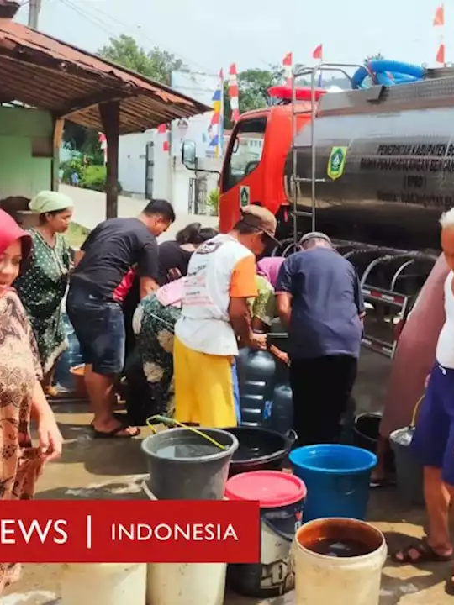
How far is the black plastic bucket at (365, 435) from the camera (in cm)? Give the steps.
Opposite edges: (370, 412), (365, 449)
True size ~ 24.0 cm
Size in the image = sqrt((370 - 365)**2 + (449 - 412)**2) = 37 px
Focal length ~ 800 px
Depth = focal length * true size / size in the image = 800 * 24.0 / 37 = 518.9 cm
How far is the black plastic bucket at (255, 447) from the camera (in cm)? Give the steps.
Opposite edges: (229, 432), (291, 433)
True size ~ 31.2 cm
Size in the image = sqrt((291 - 229)**2 + (433 - 432)**2) = 62 px
Depth = focal length * true size / size in the image = 800 * 31.2 / 62 = 402.6 cm
